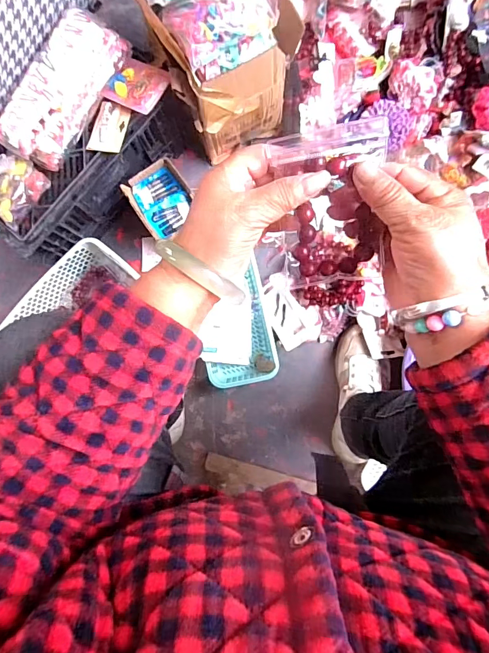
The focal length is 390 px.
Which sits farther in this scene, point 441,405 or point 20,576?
point 441,405

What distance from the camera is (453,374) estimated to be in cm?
24.4

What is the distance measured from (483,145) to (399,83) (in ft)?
0.636

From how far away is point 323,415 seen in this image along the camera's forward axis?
0.771 metres

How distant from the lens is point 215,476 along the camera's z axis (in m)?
0.751

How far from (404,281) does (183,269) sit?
146 mm

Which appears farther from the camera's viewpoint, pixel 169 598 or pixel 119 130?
pixel 119 130

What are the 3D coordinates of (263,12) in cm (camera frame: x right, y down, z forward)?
(2.5, -42.9, 51.0)

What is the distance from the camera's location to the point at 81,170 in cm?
61.1

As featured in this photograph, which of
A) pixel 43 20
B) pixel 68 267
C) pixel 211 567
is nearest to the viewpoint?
pixel 211 567

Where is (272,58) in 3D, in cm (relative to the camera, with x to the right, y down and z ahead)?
(4.0, -38.9, 54.7)

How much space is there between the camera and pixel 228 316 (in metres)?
0.712

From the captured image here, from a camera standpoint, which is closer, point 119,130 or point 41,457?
point 41,457

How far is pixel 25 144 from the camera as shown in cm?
53.6

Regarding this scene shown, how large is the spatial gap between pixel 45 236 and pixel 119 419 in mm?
487

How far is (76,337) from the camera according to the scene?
0.253 m

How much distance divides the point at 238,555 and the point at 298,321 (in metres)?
0.536

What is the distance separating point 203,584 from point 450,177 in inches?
31.41

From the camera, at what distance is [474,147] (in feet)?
2.406

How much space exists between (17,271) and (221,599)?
0.786 meters

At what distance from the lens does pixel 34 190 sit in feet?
1.877

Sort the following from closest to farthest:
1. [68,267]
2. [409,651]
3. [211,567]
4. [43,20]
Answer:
[409,651] < [211,567] < [43,20] < [68,267]

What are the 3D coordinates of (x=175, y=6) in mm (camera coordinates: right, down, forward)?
(-94, -433, 498)
